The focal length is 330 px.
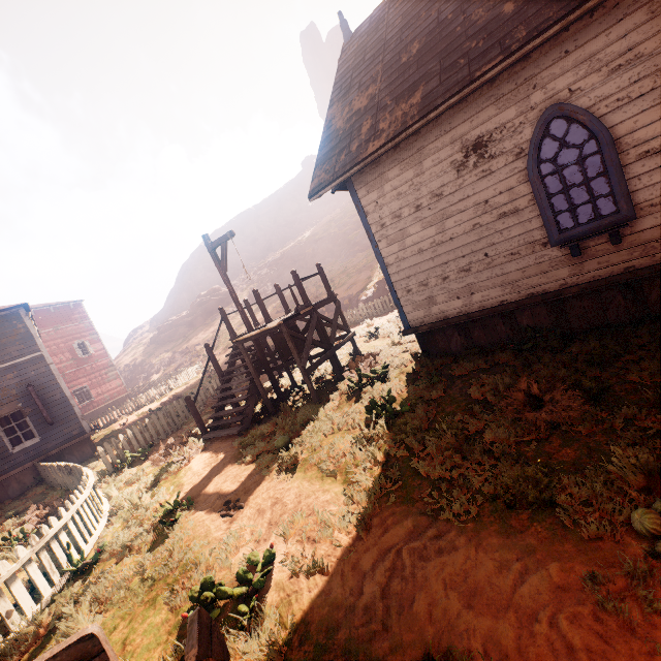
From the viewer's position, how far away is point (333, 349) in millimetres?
9852

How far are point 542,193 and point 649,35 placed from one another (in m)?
2.22

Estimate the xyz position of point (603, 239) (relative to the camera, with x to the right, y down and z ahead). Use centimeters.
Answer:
(469, -157, 567)

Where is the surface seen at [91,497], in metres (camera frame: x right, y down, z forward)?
(-5.22, 3.64, 7.21)

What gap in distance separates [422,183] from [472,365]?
398cm

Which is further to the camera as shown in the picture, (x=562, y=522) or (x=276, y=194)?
(x=276, y=194)

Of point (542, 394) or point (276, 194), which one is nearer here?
point (542, 394)

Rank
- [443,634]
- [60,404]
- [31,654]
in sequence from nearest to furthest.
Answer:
[443,634] < [31,654] < [60,404]

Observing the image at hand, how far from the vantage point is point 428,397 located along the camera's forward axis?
6.44m

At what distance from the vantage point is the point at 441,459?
439cm

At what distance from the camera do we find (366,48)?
976 centimetres

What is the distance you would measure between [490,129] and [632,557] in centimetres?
647

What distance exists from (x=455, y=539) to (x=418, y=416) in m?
2.56

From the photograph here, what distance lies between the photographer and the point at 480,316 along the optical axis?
283 inches

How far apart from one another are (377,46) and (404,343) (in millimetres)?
8539

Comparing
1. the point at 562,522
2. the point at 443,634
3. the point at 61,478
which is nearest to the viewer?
the point at 443,634

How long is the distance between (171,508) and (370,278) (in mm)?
22678

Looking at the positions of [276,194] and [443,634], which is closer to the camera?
[443,634]

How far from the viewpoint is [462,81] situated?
5691mm

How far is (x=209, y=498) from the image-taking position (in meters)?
6.26

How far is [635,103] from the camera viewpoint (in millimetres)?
4938

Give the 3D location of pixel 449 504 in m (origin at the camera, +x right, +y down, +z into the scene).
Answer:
(1.34, 1.95, 3.70)

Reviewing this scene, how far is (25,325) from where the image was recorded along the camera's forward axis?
46.0 ft
